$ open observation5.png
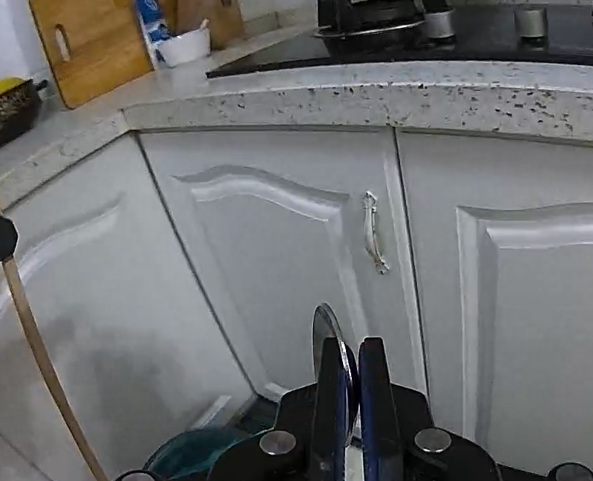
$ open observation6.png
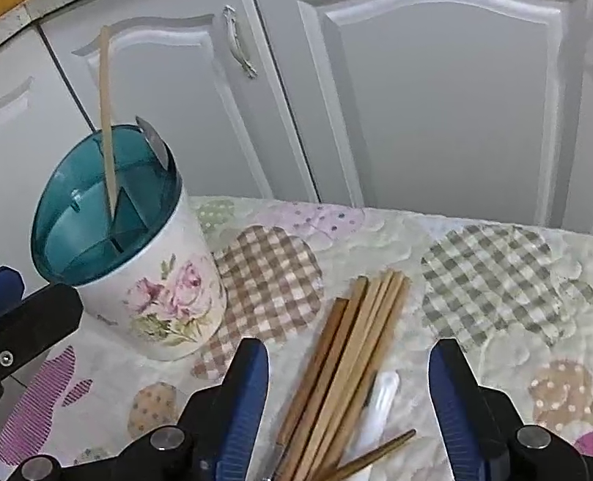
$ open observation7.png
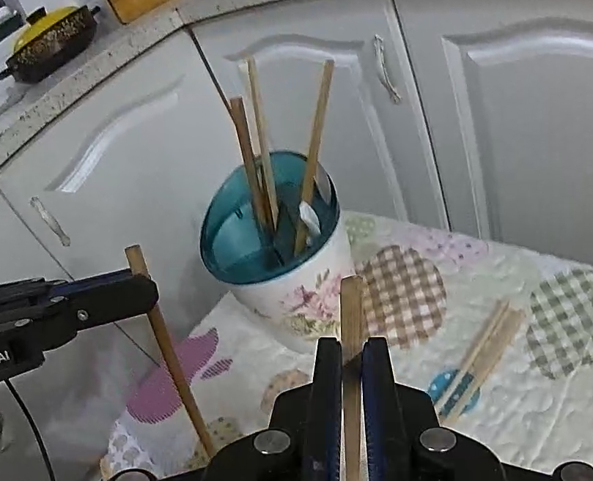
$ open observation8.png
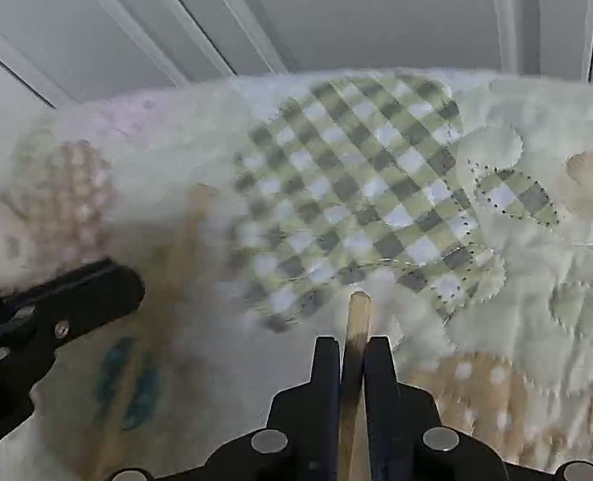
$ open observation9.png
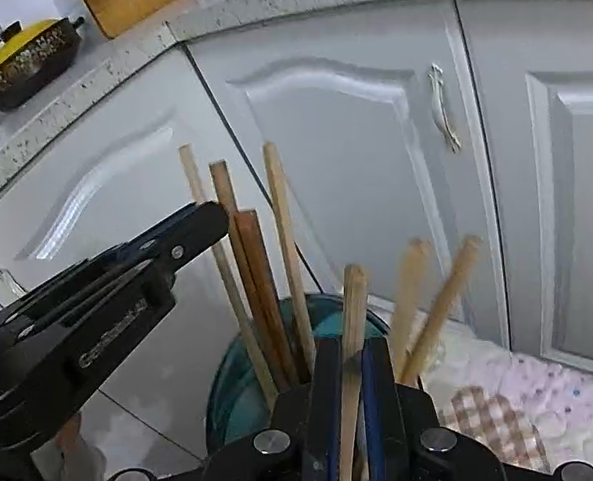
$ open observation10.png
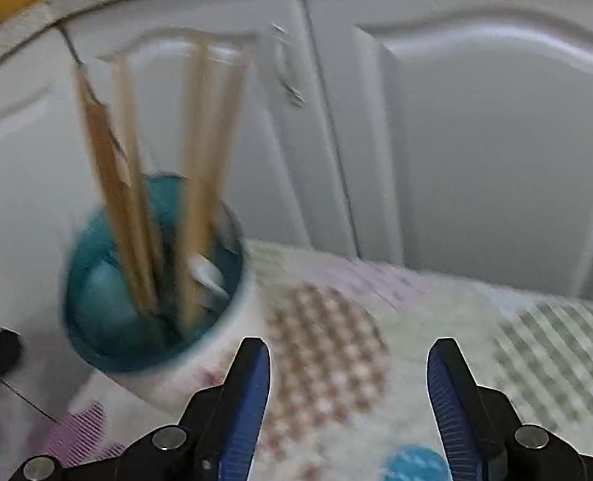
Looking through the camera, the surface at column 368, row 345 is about 31.7 cm away.
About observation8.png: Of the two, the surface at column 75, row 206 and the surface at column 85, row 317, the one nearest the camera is the surface at column 85, row 317.
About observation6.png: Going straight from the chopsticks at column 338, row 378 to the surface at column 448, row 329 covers 8.0 cm.
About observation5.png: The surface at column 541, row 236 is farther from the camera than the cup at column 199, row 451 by 13.2 cm.
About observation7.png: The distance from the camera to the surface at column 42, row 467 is 72.4 cm.
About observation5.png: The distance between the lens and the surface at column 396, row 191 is 45.1 cm.
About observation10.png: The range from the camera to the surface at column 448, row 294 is 32.8 cm.
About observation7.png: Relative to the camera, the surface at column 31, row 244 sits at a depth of 67.5 cm.
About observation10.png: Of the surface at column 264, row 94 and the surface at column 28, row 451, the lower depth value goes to the surface at column 264, row 94.
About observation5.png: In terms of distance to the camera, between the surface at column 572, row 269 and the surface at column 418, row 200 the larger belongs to the surface at column 418, row 200.
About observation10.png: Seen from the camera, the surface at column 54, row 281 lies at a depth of 72.2 cm.
